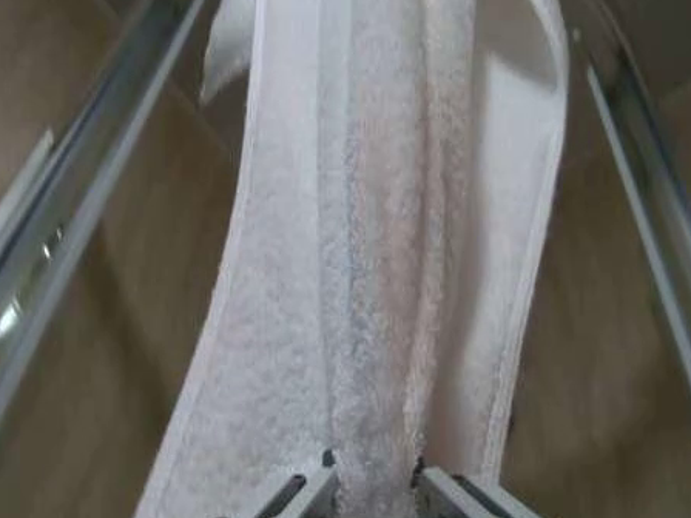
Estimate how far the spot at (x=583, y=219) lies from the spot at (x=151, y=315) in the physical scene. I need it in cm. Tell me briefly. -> The spot at (x=151, y=315) and the spot at (x=583, y=219) are 94.7 cm apart.
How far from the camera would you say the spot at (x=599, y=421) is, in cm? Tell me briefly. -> The distance from the camera to the spot at (x=599, y=421) is 89.3 cm.
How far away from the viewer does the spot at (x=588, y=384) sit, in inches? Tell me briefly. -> The camera sees the spot at (x=588, y=384) at a depth of 37.2 in.
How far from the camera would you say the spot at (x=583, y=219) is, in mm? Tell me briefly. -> The spot at (x=583, y=219) appears at a camera distance of 1133 mm.
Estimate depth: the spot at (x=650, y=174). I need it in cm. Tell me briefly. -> In camera coordinates, the spot at (x=650, y=174) has a depth of 57.0 cm.
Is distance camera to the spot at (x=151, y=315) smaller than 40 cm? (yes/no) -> No.
